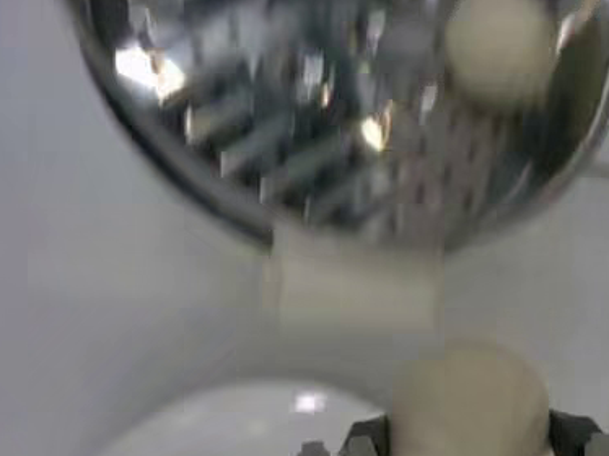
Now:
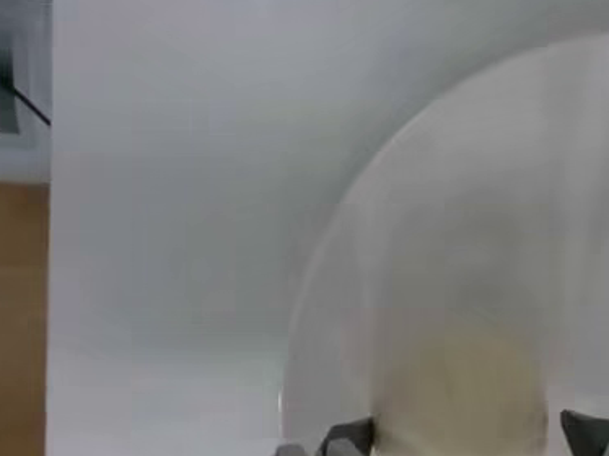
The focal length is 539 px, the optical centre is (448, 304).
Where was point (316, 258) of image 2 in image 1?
out of view
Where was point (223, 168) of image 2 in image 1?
out of view
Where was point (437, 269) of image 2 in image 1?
out of view
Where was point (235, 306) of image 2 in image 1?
out of view
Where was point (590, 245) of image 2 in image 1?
out of view
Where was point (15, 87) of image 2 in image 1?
out of view
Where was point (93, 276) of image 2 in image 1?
out of view
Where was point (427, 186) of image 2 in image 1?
out of view
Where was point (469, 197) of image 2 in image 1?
out of view
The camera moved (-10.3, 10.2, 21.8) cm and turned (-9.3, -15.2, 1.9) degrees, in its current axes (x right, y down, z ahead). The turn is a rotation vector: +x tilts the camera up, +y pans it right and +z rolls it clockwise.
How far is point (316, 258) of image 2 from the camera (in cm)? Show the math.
In image 1: out of view, so can't triangulate
Depth ≈ 21.3 cm
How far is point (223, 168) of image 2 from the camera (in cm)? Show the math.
In image 1: out of view, so can't triangulate
Depth ≈ 23.1 cm
